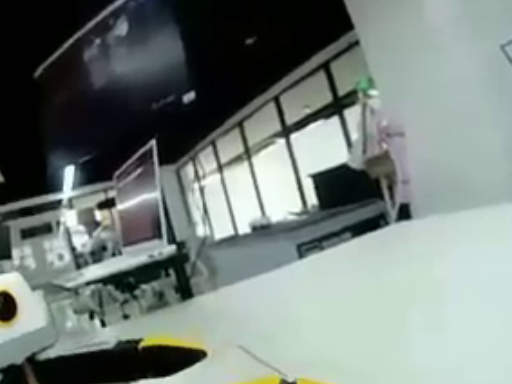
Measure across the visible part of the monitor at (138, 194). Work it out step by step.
Physical size ≈ 22.6 cm
Edge pixels: (134, 154), (143, 243)
Size in pixels = sqrt((143 - 134)^2 + (243 - 154)^2) = 89 px
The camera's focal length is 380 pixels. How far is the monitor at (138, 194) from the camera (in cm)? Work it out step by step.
Distance = focal length * physical size / size in pixels = 380 * 22.6 / 89 = 96.5 cm
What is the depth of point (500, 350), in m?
0.261
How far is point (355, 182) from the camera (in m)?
3.533
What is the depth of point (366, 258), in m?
0.851
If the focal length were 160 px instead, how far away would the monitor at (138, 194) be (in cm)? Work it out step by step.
Distance = focal length * physical size / size in pixels = 160 * 22.6 / 89 = 40.6 cm
